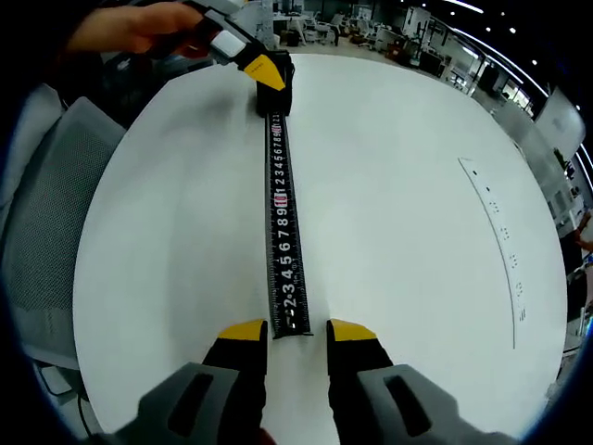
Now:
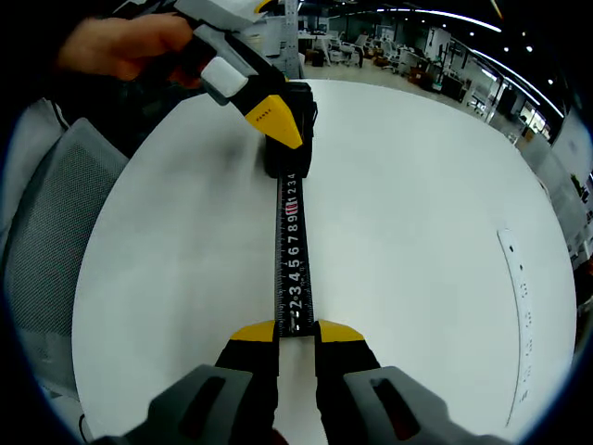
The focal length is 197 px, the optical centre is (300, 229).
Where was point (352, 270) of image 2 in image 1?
[326, 174]
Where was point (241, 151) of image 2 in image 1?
[231, 109]
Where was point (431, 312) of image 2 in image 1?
[399, 207]
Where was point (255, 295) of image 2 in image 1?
[251, 195]
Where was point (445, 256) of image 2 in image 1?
[405, 170]
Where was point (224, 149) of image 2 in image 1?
[217, 109]
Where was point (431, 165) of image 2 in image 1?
[391, 112]
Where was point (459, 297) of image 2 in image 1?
[423, 200]
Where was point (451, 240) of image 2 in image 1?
[410, 160]
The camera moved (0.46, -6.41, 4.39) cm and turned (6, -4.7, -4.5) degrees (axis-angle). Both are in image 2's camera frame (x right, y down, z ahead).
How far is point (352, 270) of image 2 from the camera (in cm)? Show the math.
Match in image 1: (326, 174)
Lens distortion: small
Without the rotation = (326, 174) rotated by (-6, 4.7, 4.5) degrees = (345, 198)
Disparity in y = 198 − 270 = -72 px
Pixels from centre = 198 − 229 = -31 px
Depth = (focal length × move down − pixels from centre × move ahead) ÷ disparity = (197 × (-6.41) − (-31) × 4.39) ÷ (-72) = (-1262.77 − (-136.09)) ÷ (-72) = -1126.68 ÷ (-72) = 15.6 cm
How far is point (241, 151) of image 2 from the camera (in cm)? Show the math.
Match in image 1: (231, 109)
Lens distortion: too large to triangulate
Depth ≈ 22.3 cm
